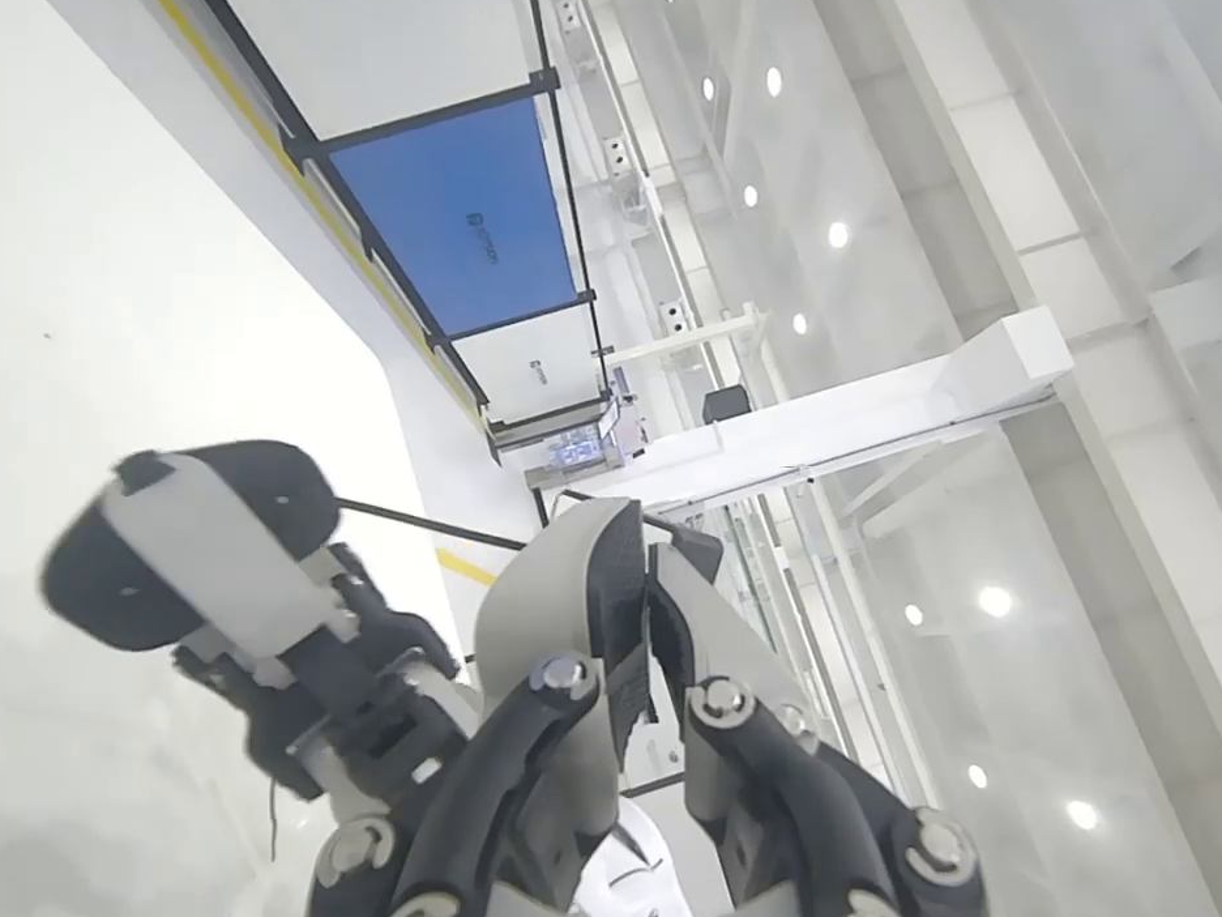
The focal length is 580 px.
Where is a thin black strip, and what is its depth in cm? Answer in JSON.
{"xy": [541, 81], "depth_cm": 167.9}
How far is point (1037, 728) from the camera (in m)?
3.604
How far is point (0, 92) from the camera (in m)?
0.258
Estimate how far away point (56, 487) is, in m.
0.233
